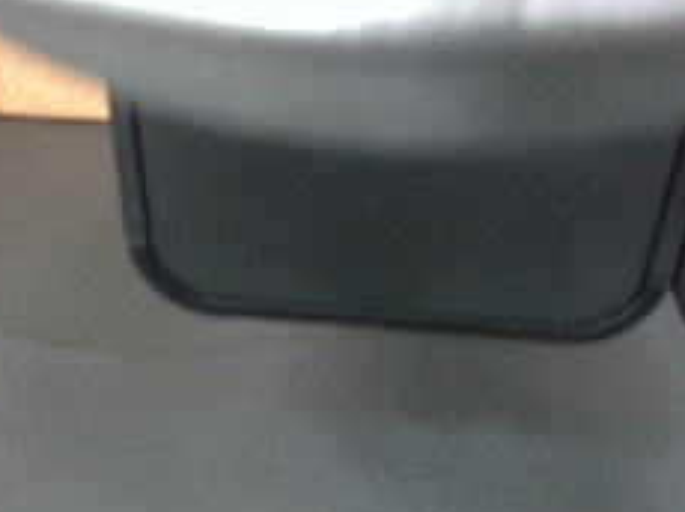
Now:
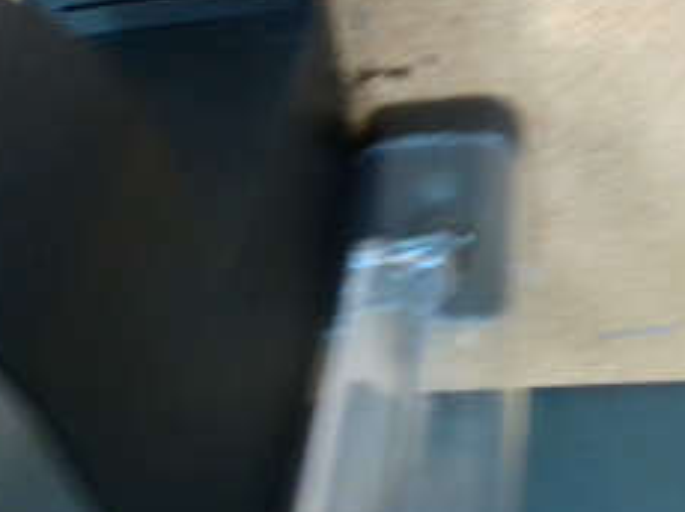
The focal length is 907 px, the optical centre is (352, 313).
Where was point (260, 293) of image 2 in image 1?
out of view
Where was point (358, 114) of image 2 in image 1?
out of view
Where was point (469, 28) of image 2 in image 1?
out of view
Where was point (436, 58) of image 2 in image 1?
out of view
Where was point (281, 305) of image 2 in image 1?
out of view
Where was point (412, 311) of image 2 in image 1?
out of view
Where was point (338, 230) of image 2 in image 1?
out of view
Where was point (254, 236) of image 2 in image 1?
out of view
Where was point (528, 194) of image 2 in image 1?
out of view
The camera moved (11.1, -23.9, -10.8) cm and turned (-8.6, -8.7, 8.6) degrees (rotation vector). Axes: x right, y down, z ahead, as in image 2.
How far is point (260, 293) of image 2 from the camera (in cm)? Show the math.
Same point in image 1: out of view, so can't triangulate
Estimated depth ≈ 28.4 cm
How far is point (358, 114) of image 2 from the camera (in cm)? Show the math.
Same point in image 1: out of view, so can't triangulate
Estimated depth ≈ 43.3 cm
